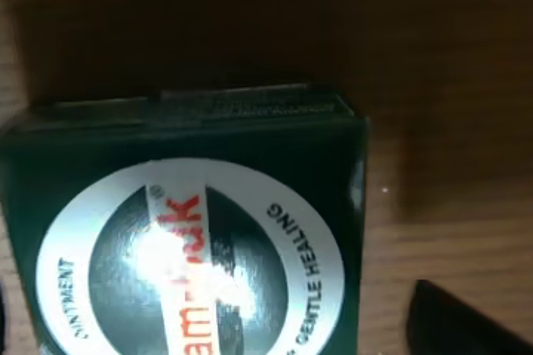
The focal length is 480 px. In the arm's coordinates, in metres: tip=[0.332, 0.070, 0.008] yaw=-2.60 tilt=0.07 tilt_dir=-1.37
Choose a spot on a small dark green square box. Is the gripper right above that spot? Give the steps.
Small dark green square box: at (179, 247)
Where the gripper would land: (203, 317)
Error right in the picture ~ -0.005 m
Error up in the picture ~ 0.021 m
Picture right, in the arm's axes = (cos(yaw), sin(yaw)) = (cos(-2.60), sin(-2.60)) = (-0.857, -0.516)
Picture up, in the arm's axes = (-sin(yaw), cos(yaw)) = (0.516, -0.857)
Move = error right * picture right + error up * picture up = -0.005 * (-0.857, -0.516) + 0.021 * (0.516, -0.857) = (0.015, -0.015) m
New position = tip + move = (0.332, 0.070) + (0.015, -0.015) = (0.347, 0.055) m
Length of the move = sqrt(0.015**2 + (-0.015)**2) = 0.021 m
Lined up (within 0.02 m)? 0.021 >= 0.02, so no
